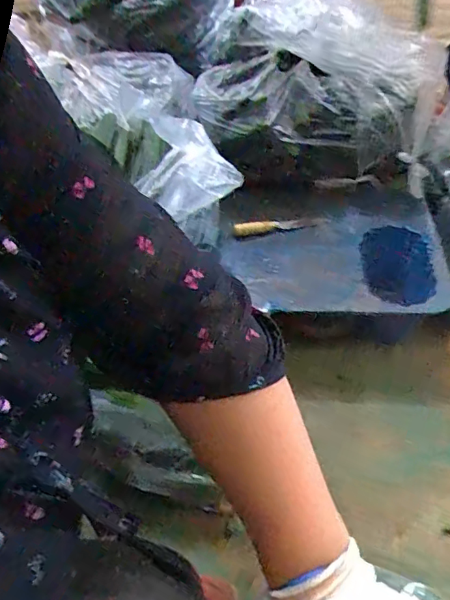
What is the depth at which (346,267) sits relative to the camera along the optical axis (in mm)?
926

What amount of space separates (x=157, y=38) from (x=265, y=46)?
35.0 cm

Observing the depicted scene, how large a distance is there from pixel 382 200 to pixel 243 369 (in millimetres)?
788

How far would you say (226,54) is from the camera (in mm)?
1051

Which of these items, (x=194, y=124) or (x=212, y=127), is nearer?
(x=194, y=124)

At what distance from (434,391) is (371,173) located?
44.7 centimetres

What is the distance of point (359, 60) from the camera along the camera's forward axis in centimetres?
95.3

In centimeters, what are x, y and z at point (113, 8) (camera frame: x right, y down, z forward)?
(-27.3, -71.4, 118.9)

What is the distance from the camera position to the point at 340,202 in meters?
1.01

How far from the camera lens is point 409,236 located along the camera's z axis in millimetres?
970

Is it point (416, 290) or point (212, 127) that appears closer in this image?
point (416, 290)

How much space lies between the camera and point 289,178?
102.4cm

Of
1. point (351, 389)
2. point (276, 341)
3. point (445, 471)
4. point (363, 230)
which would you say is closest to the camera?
point (276, 341)

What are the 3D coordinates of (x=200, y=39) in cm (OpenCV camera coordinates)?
(-6.1, -64.2, 119.3)

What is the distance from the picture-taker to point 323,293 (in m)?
0.87

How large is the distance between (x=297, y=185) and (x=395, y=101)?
247mm

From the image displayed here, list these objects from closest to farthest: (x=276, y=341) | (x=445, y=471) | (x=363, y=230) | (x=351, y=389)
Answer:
(x=276, y=341), (x=445, y=471), (x=351, y=389), (x=363, y=230)

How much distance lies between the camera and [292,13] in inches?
36.58

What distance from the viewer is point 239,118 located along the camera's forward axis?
0.99 m

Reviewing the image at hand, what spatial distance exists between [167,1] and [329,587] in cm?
121.7

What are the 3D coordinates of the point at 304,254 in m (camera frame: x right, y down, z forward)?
(0.150, -0.086, 0.921)

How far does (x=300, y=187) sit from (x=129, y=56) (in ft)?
1.76

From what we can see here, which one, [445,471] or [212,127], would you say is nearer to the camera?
[445,471]
